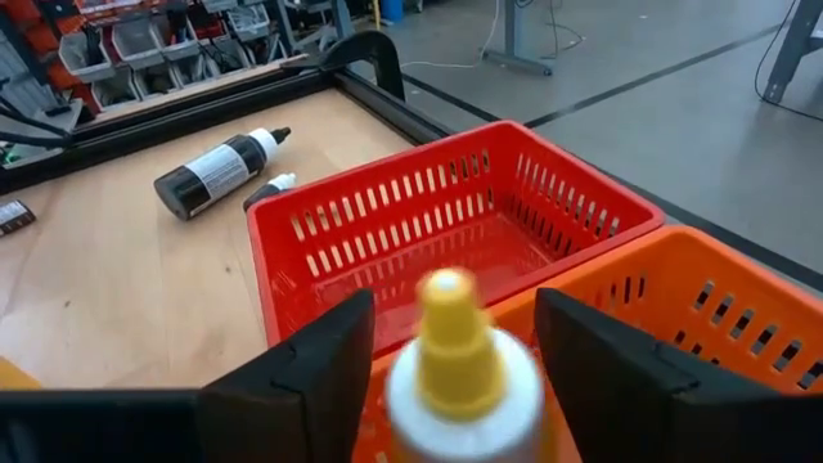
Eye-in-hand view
gripper opening for the small bottle at <203, 179> = 0.03 m
distance camera to the white cap at <259, 134> = 0.34 m
camera depth of the small bottle at <203, 179> = 0.30 m
length of the small bottle at <203, 179> = 0.11 m
